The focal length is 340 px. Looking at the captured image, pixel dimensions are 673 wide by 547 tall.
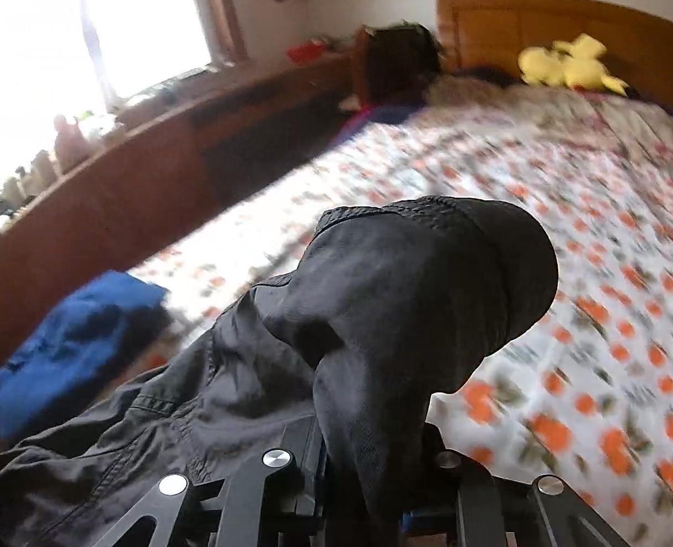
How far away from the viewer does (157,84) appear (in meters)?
1.315

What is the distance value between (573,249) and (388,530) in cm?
44.9

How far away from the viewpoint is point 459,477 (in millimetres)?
65

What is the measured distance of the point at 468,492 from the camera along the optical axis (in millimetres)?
59

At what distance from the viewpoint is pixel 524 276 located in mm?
86

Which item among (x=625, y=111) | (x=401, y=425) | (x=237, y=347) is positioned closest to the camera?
(x=401, y=425)

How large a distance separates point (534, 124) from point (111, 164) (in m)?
1.320

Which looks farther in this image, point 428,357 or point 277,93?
point 277,93

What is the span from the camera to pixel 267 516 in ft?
0.188

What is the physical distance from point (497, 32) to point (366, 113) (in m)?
0.890

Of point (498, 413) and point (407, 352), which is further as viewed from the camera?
point (498, 413)

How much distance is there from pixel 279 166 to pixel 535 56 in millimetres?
1217

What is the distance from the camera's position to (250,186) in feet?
4.344

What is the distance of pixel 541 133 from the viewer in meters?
0.767

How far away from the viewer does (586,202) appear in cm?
46.1

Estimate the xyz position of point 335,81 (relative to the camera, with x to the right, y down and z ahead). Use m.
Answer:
(-0.025, -0.982, 1.546)

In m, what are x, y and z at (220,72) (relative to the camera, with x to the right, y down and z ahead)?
(-0.609, -1.042, 1.463)

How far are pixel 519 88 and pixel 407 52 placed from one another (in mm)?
485

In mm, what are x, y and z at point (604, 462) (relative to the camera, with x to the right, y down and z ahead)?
(212, 146, 175)

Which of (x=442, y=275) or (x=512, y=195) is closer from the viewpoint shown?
(x=442, y=275)

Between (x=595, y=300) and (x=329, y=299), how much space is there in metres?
0.368

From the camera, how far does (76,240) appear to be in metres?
0.828

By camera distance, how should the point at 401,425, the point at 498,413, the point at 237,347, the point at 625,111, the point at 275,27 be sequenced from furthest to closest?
the point at 275,27 → the point at 625,111 → the point at 498,413 → the point at 237,347 → the point at 401,425
